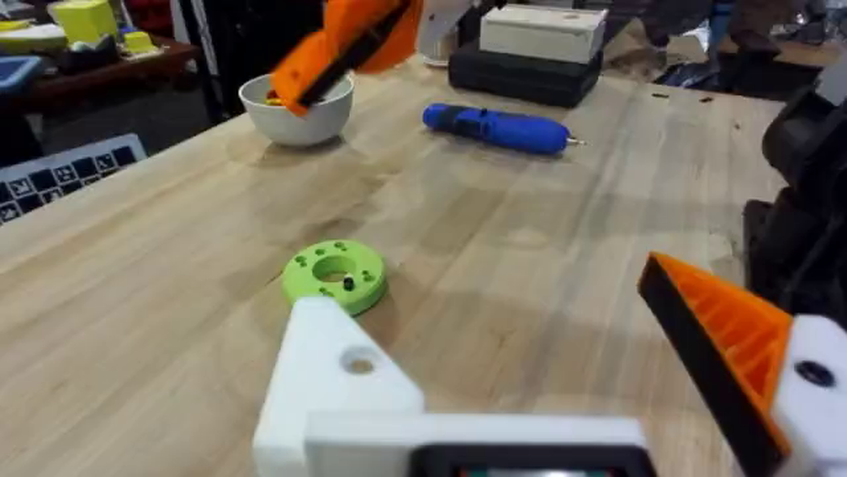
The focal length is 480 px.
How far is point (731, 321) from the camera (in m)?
0.163
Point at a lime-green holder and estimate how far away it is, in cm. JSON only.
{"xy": [334, 273], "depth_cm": 43.9}
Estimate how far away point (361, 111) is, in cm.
77.2
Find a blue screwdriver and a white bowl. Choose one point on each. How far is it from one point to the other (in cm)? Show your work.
Blue screwdriver: pixel (496, 127), depth ≈ 64.0 cm
White bowl: pixel (303, 129), depth ≈ 61.3 cm
Difference across the image ≈ 25.0 cm
Depth difference = 64.0 − 61.3 = 2.7 cm
Distance = √(difference across the image² + depth difference²) = √(25.0² + 2.7²) = 25.1 cm
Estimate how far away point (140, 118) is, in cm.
302.2
